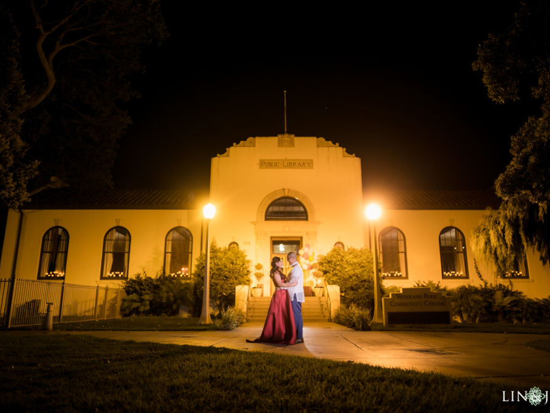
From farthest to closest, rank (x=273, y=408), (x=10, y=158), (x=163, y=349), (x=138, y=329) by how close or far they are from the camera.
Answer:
(x=10, y=158) > (x=138, y=329) > (x=163, y=349) > (x=273, y=408)

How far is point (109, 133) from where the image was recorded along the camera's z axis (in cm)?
2186

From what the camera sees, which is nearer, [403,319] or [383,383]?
[383,383]

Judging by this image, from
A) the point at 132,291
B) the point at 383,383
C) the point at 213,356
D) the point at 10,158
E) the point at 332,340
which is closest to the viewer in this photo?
the point at 383,383

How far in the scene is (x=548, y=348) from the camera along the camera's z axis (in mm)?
6701

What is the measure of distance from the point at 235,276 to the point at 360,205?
714cm

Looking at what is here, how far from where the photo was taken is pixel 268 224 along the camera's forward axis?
61.3ft

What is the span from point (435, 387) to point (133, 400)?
9.68 feet

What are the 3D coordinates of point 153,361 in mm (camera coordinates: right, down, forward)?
(-1705, 2187, 5391)

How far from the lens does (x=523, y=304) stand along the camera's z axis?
46.1ft

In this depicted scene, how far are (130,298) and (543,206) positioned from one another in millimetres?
17081

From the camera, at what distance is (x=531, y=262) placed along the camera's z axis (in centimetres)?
1859

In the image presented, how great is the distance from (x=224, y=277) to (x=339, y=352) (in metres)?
10.6

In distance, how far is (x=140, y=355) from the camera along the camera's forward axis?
595 cm

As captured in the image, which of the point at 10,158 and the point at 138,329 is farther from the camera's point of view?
the point at 10,158

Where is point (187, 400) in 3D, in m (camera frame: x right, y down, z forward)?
(-0.81, 1.80, 3.55)

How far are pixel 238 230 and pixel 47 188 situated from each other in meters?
12.0

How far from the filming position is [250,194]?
1917 centimetres

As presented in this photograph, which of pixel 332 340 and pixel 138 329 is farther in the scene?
pixel 138 329

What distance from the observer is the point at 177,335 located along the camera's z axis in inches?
365

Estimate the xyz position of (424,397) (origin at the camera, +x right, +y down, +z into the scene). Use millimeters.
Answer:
(1392, 1771, 3507)

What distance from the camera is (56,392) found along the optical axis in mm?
3957

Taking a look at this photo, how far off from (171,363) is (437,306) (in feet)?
29.4
